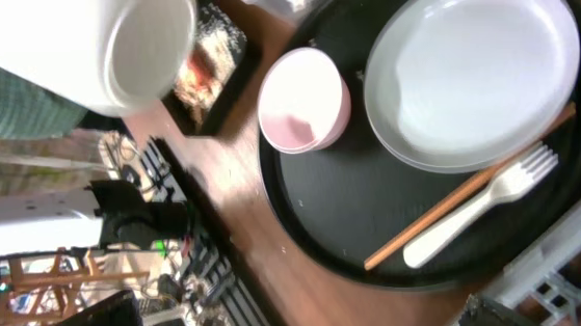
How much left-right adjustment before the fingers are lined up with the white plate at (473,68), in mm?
It comes to 167 millimeters to the right.
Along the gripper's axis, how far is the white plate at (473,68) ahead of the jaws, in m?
Roughly 0.275 meters ahead of the tips.
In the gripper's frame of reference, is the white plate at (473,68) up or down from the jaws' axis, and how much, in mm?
The gripper should go 40 millimeters up.
